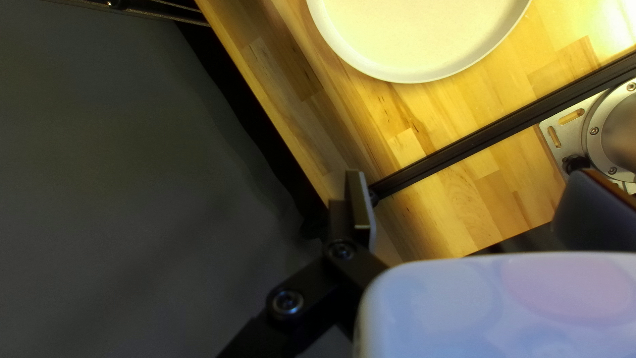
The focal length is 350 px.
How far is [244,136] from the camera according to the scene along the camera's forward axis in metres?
0.620

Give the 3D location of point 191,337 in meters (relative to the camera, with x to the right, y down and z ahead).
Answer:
(-0.120, 0.147, 0.340)

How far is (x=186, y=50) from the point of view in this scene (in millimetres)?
589

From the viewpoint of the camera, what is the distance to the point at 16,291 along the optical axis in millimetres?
243

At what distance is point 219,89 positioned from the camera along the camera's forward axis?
61.3 centimetres

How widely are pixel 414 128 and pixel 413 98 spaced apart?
37mm

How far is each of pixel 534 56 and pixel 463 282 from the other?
42.9cm

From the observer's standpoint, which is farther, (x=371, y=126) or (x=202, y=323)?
(x=371, y=126)

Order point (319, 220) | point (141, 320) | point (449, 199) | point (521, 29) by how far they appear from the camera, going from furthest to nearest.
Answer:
point (319, 220) > point (449, 199) > point (521, 29) > point (141, 320)

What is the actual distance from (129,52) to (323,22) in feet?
0.851

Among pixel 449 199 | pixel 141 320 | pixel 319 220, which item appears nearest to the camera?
pixel 141 320

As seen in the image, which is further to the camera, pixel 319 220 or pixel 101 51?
pixel 319 220

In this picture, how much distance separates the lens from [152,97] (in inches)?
18.23

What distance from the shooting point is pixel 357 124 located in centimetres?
46.0

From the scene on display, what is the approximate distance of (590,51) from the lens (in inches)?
15.46

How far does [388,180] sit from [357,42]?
7.08 inches

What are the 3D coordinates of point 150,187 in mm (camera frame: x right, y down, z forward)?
(-182, 2, 388)

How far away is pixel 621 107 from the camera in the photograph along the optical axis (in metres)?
0.379

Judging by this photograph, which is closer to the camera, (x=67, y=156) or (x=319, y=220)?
(x=67, y=156)

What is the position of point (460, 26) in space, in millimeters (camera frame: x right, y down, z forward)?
(163, -180, 400)

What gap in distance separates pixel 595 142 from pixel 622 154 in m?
0.032

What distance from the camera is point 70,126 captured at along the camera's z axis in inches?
13.31

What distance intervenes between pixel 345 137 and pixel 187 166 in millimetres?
210
